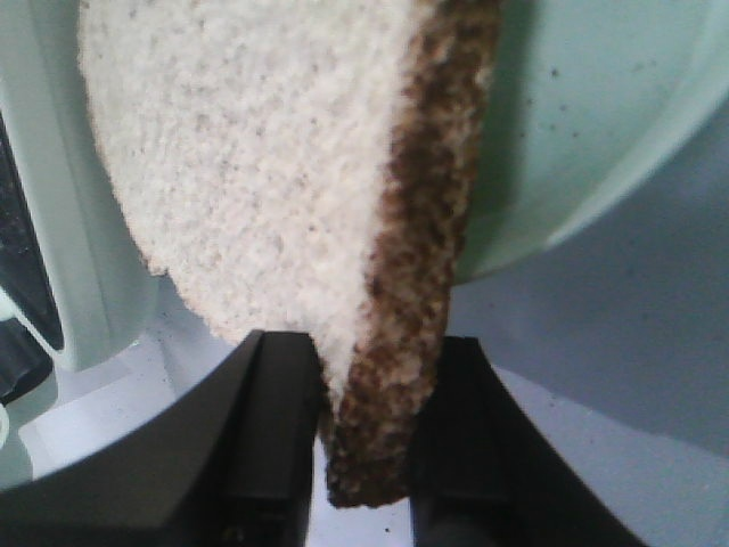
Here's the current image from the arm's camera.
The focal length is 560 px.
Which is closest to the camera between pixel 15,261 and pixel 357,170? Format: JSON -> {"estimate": "pixel 357,170"}
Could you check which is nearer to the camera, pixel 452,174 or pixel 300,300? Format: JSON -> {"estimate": "pixel 452,174"}
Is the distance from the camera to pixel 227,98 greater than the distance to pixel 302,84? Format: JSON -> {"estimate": true}
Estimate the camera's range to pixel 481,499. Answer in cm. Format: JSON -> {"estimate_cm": 7.3}
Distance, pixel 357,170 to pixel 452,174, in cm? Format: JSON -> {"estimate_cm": 1.6}
